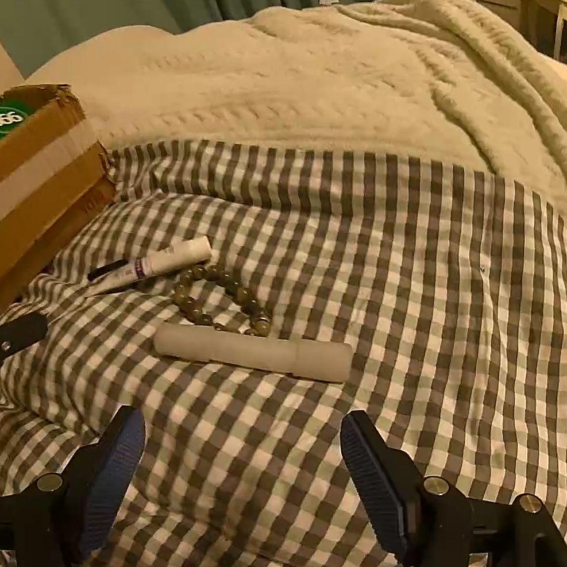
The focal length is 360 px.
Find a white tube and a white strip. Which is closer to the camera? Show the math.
White tube: pixel (306, 359), depth ≈ 21.2 cm
White strip: pixel (35, 172), depth ≈ 26.1 cm
Compare the depths: 21.2 < 26.1
Answer: white tube
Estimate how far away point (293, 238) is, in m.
0.279
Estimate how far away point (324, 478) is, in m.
0.170
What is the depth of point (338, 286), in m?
0.242
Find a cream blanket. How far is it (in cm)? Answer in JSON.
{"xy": [424, 73], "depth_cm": 31.1}
